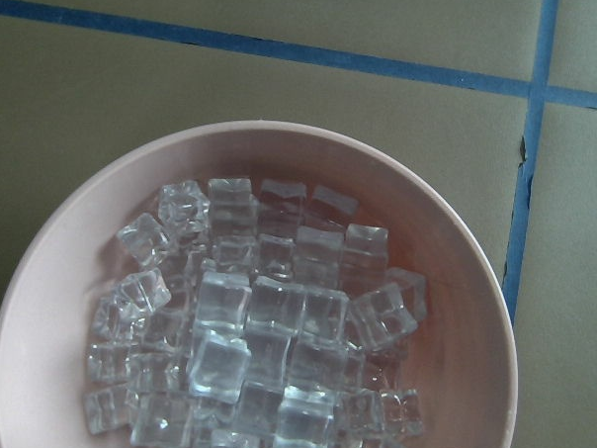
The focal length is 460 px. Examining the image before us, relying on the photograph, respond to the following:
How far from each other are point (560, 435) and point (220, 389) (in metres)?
0.217

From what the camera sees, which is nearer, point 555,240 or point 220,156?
point 220,156

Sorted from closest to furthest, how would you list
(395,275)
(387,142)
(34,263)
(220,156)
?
(34,263)
(220,156)
(395,275)
(387,142)

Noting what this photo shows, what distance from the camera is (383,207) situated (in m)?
0.215

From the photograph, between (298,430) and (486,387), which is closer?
(486,387)

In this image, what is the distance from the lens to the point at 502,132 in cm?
27.9

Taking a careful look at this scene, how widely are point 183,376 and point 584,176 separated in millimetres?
261

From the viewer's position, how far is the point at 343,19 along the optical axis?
0.903 ft

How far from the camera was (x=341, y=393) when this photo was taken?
21.9cm

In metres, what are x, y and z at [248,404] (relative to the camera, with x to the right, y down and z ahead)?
(-0.023, 0.084, 0.213)

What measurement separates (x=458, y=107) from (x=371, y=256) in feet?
0.394

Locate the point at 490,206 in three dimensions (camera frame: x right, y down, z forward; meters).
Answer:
(0.117, -0.011, 0.279)

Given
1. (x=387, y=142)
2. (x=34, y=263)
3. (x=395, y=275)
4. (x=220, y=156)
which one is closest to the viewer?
(x=34, y=263)

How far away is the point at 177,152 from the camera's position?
0.185 meters

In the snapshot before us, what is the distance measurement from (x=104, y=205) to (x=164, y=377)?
0.087 metres

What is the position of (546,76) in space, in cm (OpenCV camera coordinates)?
(15.2, -9.1, 28.1)

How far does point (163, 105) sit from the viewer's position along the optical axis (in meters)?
0.271

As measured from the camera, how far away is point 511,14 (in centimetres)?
28.0

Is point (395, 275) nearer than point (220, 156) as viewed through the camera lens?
No

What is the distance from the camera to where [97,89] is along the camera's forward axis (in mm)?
269

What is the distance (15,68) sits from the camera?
0.267m

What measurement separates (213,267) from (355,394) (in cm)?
9.2

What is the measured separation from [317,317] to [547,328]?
0.159m
